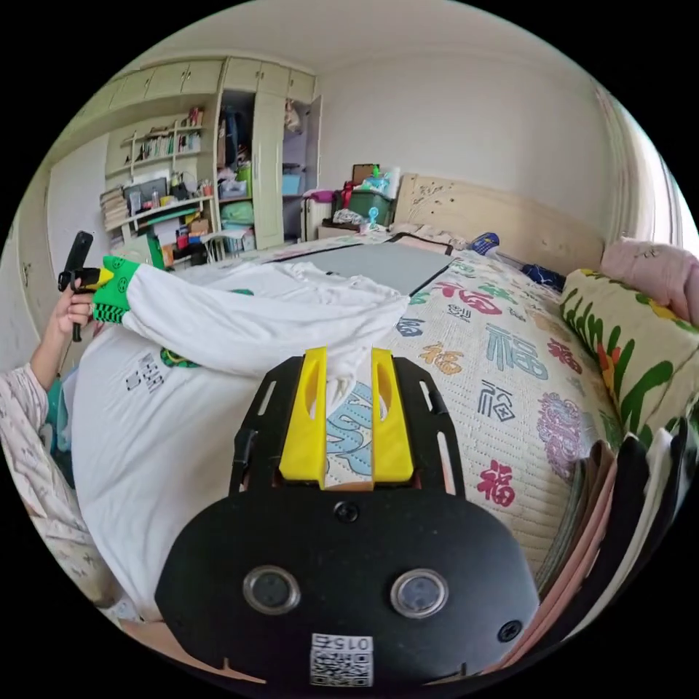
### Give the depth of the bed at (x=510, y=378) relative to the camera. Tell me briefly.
Looks like 1.1 feet.

